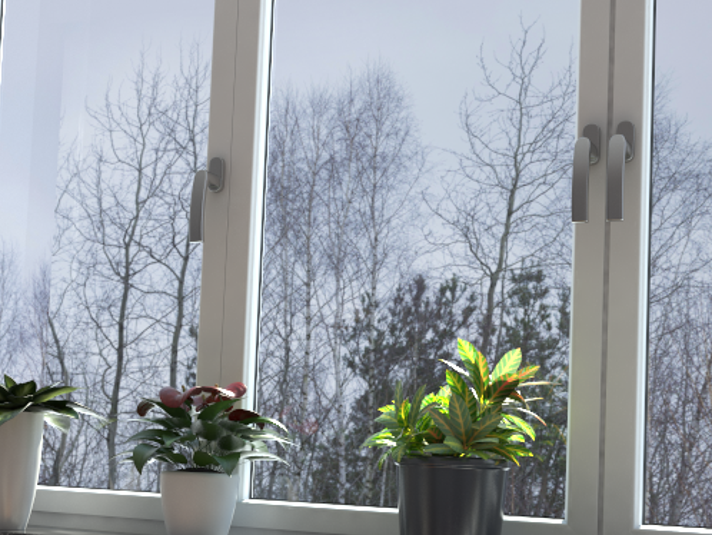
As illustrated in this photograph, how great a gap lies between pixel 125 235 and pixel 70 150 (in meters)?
0.26

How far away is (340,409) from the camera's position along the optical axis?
96.9 inches

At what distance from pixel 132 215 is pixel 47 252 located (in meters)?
0.24

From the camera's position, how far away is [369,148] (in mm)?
2526

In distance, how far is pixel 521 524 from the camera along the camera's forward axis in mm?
2248

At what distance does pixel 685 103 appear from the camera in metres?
2.30

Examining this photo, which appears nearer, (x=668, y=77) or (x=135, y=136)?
(x=668, y=77)

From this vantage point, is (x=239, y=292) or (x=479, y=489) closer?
(x=479, y=489)

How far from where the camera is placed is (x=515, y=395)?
2149 mm

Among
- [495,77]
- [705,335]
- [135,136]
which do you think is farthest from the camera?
[135,136]

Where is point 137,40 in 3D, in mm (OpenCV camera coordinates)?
(-479, -498, 2793)

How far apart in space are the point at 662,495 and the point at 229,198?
1016 millimetres

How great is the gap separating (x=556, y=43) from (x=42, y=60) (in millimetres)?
1187

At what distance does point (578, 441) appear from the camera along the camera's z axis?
2.23 metres

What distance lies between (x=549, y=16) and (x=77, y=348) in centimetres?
119

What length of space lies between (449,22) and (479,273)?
0.49 m

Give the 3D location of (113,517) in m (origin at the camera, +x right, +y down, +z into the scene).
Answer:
(-0.51, 0.52, 2.59)

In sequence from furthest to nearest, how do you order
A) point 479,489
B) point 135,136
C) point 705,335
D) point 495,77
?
point 135,136, point 495,77, point 705,335, point 479,489

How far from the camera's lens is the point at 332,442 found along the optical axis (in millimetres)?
2456

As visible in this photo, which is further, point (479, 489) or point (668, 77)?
point (668, 77)

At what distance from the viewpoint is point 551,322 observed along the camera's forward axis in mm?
2327

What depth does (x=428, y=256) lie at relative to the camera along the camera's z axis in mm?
2439

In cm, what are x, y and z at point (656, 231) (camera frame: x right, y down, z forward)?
(52, -6, 228)
